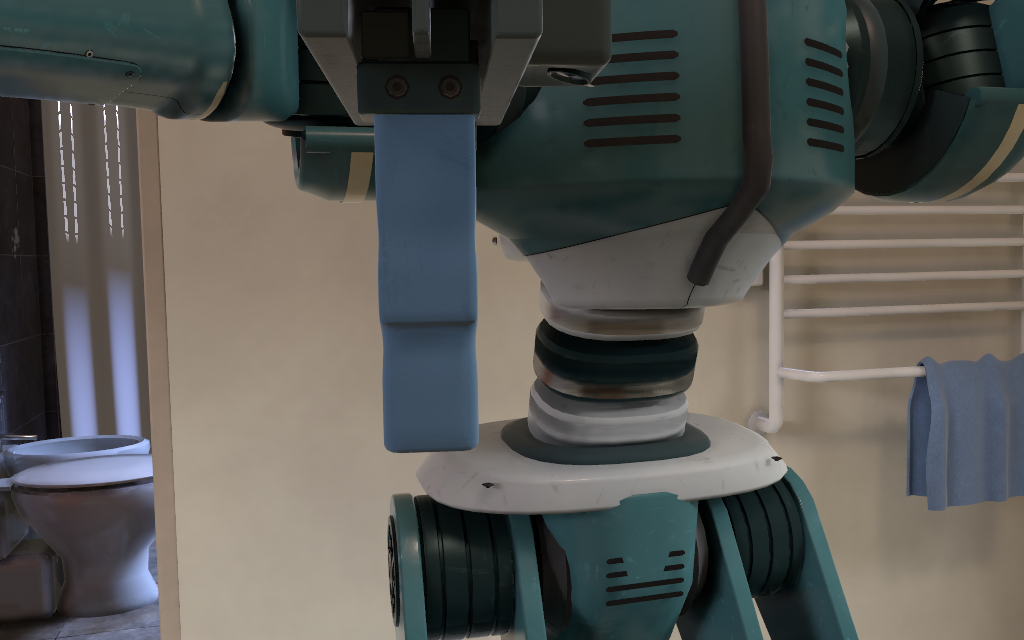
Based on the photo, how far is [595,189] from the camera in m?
0.51

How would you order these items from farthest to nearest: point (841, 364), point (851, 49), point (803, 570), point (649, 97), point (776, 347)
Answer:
point (841, 364), point (776, 347), point (803, 570), point (851, 49), point (649, 97)

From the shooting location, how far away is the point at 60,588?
2.64 metres

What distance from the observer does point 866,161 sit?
66.8 centimetres

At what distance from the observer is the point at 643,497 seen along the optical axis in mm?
648

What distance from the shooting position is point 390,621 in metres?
1.44

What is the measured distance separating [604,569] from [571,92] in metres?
0.35

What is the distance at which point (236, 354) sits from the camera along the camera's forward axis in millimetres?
1354

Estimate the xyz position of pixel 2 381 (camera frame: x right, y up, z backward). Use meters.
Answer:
(-2.008, -0.242, -3.459)

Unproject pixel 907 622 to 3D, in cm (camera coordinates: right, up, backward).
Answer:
(77.1, -59.0, -171.2)

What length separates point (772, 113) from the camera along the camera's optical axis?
501 millimetres

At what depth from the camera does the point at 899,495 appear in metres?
1.69

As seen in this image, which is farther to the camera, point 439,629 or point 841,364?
point 841,364

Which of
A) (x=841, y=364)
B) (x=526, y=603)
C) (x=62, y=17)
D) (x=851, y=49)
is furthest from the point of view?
(x=841, y=364)

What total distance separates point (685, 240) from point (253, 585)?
42.87 inches

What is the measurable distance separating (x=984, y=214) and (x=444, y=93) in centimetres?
178.6

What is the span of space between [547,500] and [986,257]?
1.42 meters

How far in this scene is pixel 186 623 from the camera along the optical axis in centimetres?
135.9

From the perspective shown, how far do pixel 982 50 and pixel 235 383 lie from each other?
3.600 ft

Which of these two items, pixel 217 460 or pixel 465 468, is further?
pixel 217 460

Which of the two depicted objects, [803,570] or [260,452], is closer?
[803,570]

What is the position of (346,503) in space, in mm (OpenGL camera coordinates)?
(-266, -295, -1412)
